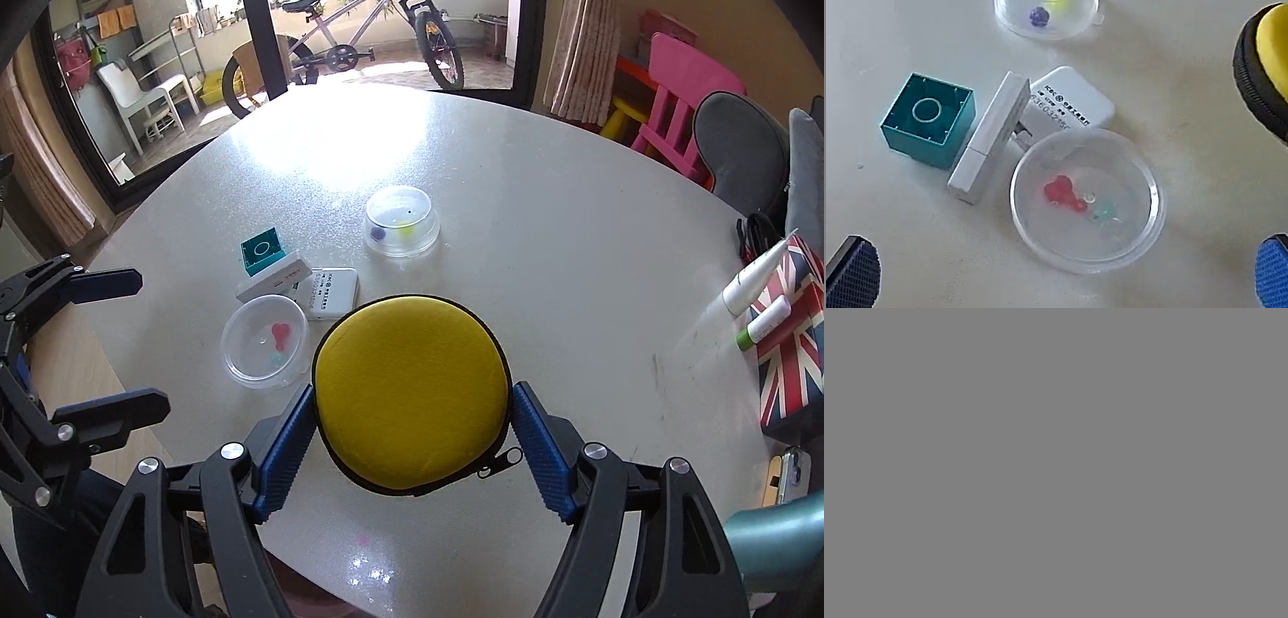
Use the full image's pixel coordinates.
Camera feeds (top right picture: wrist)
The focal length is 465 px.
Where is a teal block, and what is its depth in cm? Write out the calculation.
Location: (928, 119)
Edges: (912, 159), (946, 82)
Size in pixels = sqrt((946 - 912)^2 + (159 - 82)^2) = 84 px
Actual size ≈ 3.7 cm
Depth = focal length * actual size / size in pixels = 465 * 3.7 / 84 = 20.5 cm
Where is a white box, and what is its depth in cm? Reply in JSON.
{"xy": [1070, 108], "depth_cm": 21.8}
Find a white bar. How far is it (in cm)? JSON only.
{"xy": [989, 137], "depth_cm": 18.7}
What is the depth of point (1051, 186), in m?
0.194
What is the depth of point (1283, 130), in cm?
15.5
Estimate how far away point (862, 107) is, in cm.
21.8
